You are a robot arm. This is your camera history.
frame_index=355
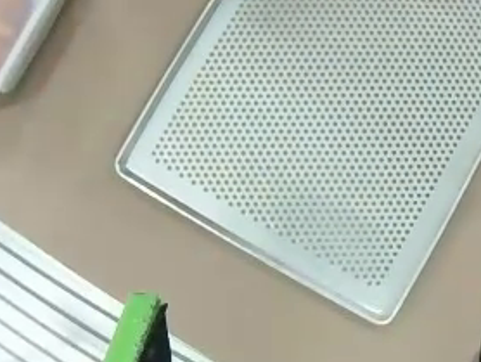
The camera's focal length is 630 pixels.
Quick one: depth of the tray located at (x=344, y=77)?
59.6 cm
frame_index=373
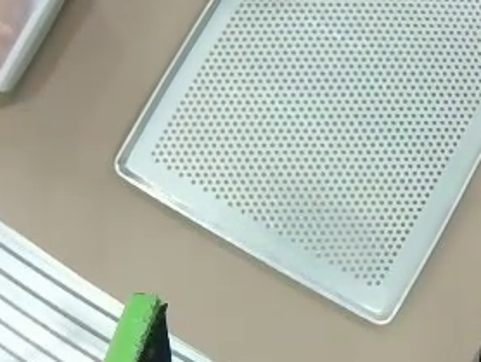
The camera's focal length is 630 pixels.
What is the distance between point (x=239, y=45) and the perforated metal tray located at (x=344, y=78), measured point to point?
10.9 cm
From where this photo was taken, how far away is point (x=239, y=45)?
60.8 cm
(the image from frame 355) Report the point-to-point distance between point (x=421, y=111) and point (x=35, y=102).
39.3 cm
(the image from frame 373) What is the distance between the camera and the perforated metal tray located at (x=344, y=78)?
59.6 cm
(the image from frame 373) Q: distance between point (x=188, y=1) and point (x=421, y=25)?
23.6 cm
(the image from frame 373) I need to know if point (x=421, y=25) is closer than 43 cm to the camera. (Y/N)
N
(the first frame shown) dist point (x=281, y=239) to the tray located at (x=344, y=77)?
16.9 cm
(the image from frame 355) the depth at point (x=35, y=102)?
63.2 cm
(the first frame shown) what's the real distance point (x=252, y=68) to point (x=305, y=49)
5.6 cm
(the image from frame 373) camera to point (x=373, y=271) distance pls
58.8 cm
